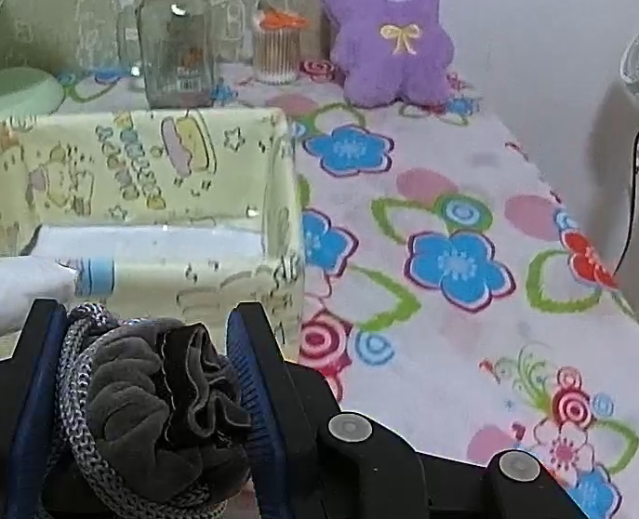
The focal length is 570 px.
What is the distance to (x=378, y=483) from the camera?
75 mm

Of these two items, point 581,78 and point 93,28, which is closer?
point 93,28

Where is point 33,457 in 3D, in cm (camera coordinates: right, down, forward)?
(-4.2, 3.3, 7.9)

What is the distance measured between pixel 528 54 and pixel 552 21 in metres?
0.060

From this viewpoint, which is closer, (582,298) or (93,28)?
(582,298)

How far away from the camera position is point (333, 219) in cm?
43.5

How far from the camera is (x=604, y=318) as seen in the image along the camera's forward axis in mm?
362

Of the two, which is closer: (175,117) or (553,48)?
(175,117)

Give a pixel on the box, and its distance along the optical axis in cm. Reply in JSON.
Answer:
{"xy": [242, 282], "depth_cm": 24.3}

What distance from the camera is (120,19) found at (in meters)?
0.628

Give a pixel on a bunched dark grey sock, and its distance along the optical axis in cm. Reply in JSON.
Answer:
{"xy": [153, 411], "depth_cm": 9.4}

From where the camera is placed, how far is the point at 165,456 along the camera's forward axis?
0.093 m

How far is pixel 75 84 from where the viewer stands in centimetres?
62.3

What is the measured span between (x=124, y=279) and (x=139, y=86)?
17.88 inches

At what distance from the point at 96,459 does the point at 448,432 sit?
0.784ft

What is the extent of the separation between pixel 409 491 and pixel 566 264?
374 mm

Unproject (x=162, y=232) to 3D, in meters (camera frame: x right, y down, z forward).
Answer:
(-0.109, -0.019, 0.387)

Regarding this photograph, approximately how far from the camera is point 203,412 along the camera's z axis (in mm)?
98

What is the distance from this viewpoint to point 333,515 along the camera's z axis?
0.242ft
